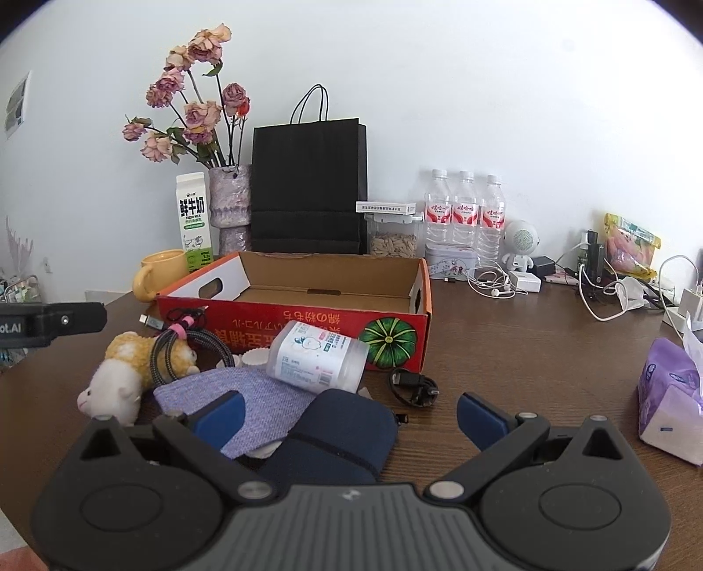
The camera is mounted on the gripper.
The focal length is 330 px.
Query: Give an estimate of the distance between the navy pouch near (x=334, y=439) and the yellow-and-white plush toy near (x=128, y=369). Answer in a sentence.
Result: I'd say 20.6 cm.
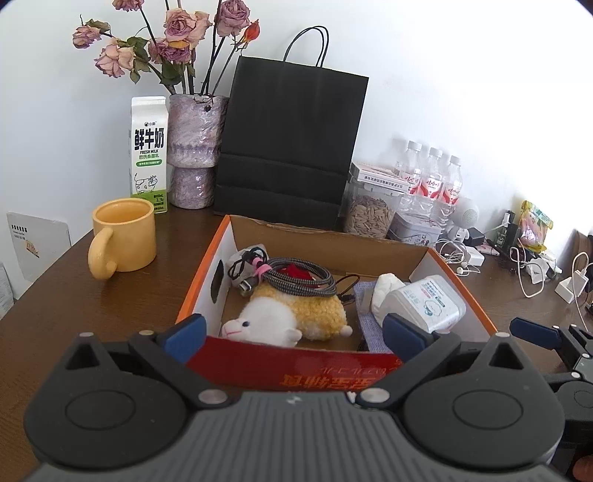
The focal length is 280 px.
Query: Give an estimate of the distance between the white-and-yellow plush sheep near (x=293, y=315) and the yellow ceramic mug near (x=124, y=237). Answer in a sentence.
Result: I'd say 23.7 cm.
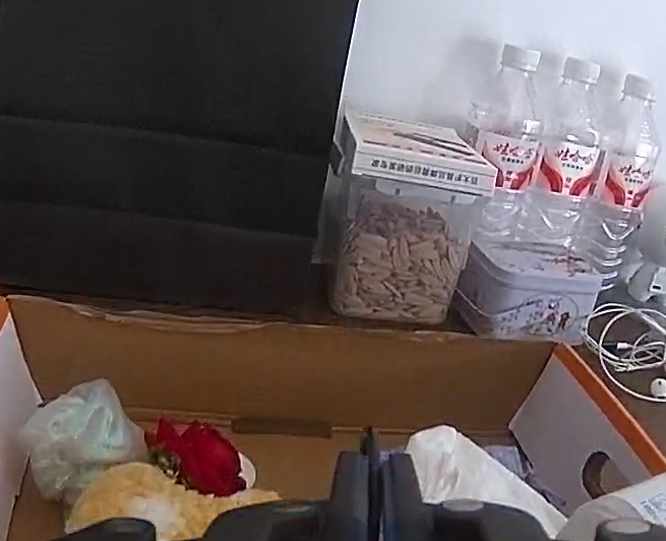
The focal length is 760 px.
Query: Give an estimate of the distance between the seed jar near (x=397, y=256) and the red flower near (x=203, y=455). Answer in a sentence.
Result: I'd say 28.9 cm.
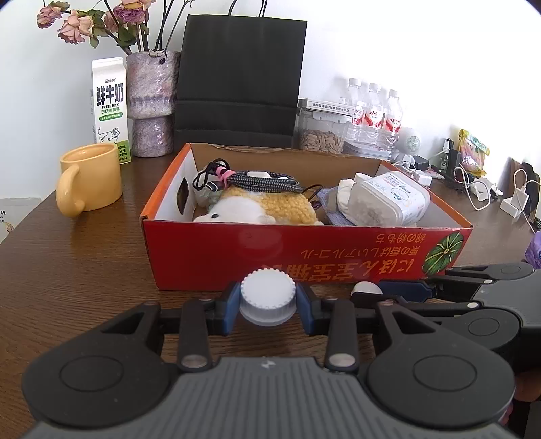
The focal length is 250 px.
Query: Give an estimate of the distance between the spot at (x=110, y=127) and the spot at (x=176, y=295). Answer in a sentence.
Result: I'd say 40.6 cm.
